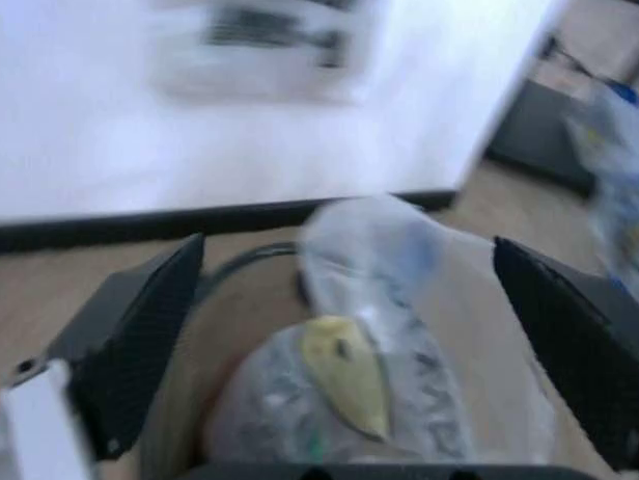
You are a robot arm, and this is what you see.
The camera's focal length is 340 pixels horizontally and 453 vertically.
Question: Which is the far one, the point at (81, 106) or the point at (335, 136)?
Answer: The point at (335, 136) is deeper.

Question: For this image, determine the depth of the point at (66, 189).
Answer: Close to 18.5 inches.

Question: At what distance from the camera does the point at (183, 17) appear?
Answer: About 14.8 inches.

Question: what is distance between the point at (150, 123) and the point at (362, 29)
Answer: Approximately 12.0 inches.

Question: What's the range from the camera to the point at (362, 29)?
Answer: The point at (362, 29) sits about 18.3 inches away.

Question: Distance from camera to the point at (45, 243): does it exceed 36 inches? Reply YES or NO.
Answer: NO.

Question: What's the distance from my viewpoint to the point at (150, 123)?
Answer: Approximately 17.9 inches.

